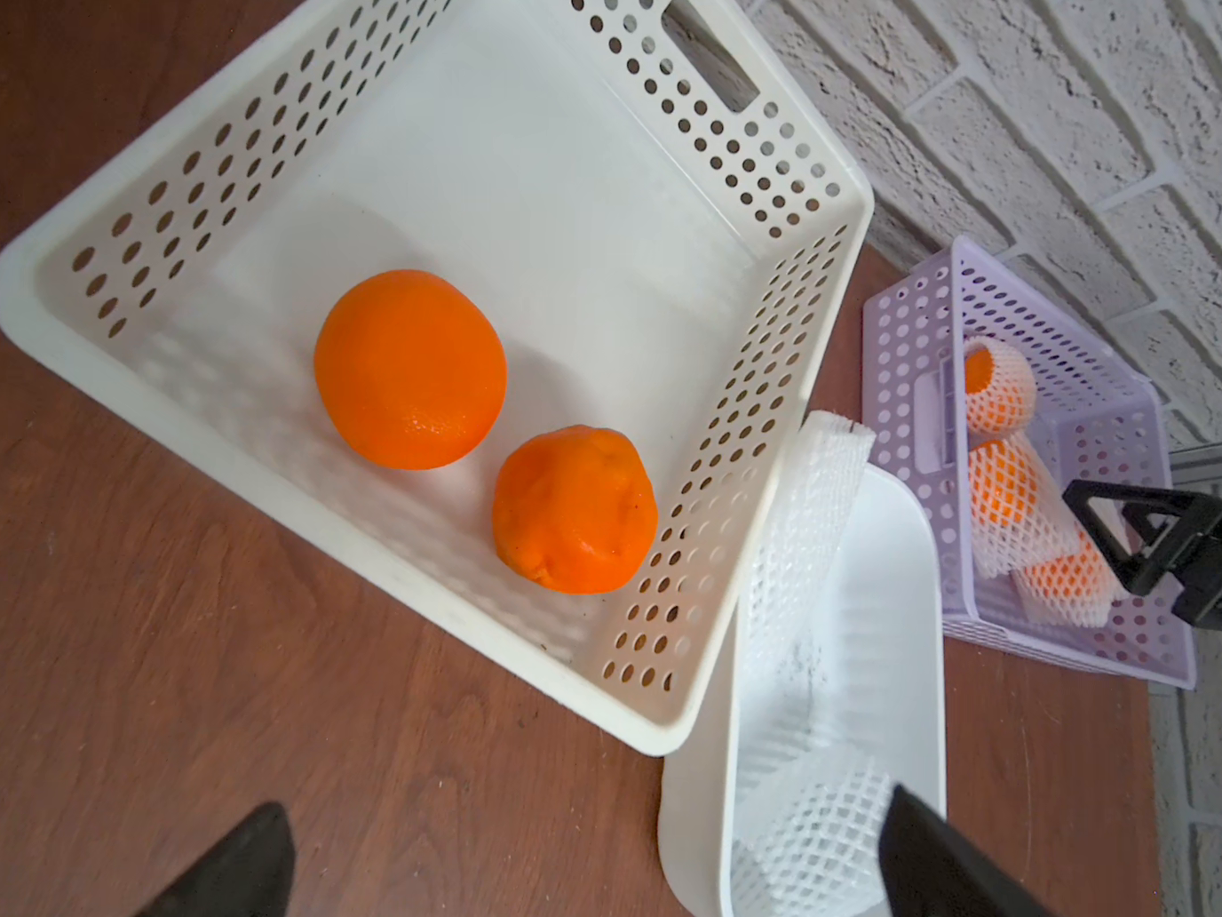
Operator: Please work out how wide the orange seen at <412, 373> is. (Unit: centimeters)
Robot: 7.4 centimeters
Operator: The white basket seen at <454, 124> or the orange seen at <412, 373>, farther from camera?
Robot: the white basket
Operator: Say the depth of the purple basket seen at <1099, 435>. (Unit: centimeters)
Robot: 58.1 centimeters
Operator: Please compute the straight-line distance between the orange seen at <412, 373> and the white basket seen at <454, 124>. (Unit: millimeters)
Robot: 166 millimeters
